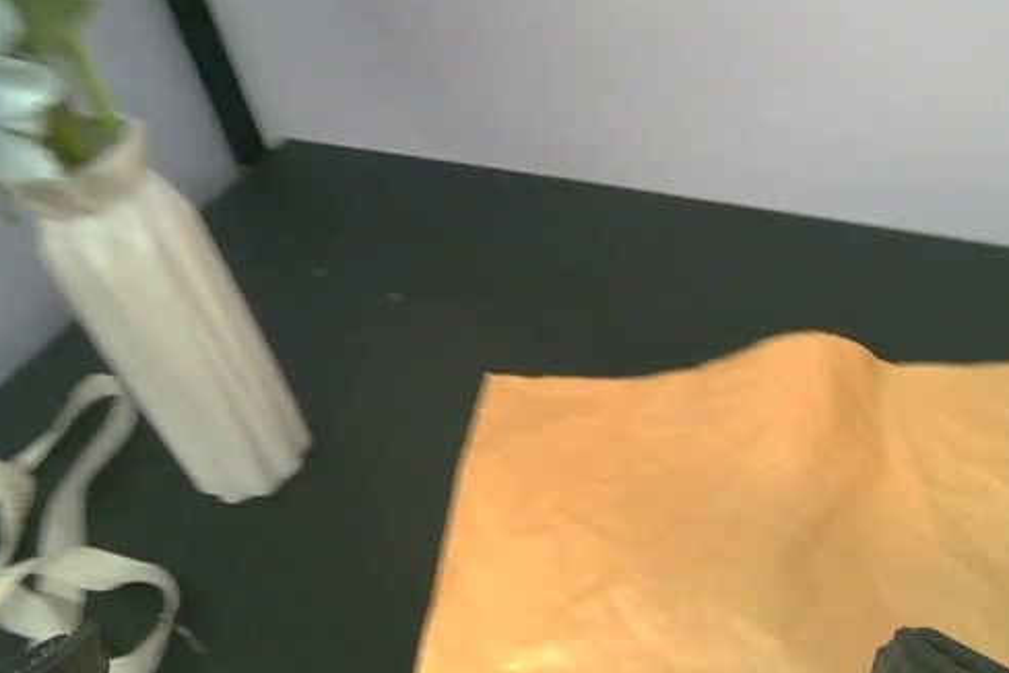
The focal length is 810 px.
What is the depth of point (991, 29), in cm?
46.9
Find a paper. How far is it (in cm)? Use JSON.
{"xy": [690, 552], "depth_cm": 42.2}
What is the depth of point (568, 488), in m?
0.477
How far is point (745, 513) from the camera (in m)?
0.424
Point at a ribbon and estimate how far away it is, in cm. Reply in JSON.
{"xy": [34, 597], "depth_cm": 49.0}
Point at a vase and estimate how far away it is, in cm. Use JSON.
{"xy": [131, 252], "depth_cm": 39.3}
